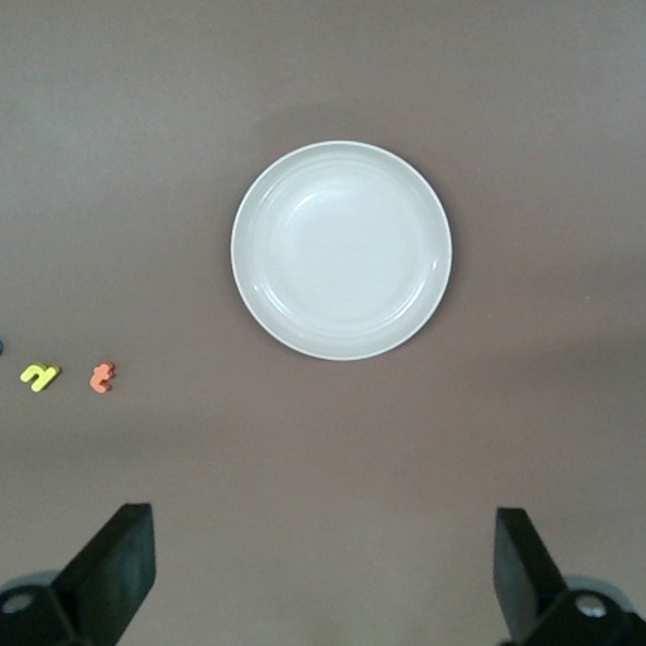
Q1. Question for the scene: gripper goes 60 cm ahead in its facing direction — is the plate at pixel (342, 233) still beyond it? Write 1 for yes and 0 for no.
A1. 0

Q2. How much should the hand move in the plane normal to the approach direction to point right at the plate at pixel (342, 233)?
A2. left by 0.9 cm and up by 8.6 cm

